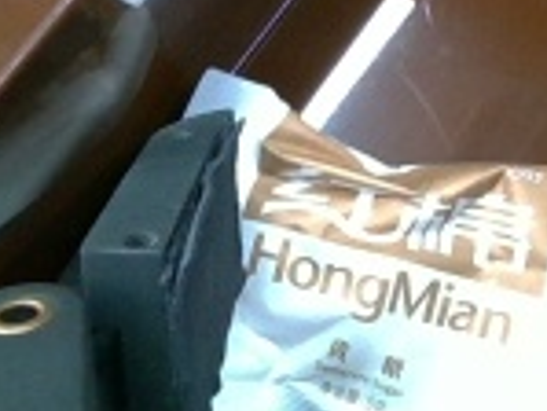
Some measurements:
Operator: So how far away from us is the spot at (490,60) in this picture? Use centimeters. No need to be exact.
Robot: 12 centimeters
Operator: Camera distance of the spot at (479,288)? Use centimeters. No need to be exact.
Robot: 11 centimeters
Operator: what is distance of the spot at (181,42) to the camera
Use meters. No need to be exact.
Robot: 0.10 meters
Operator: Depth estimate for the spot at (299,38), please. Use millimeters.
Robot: 125 millimeters
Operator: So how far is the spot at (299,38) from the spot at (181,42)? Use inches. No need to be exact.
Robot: 1 inch
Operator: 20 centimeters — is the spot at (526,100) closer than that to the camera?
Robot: Yes
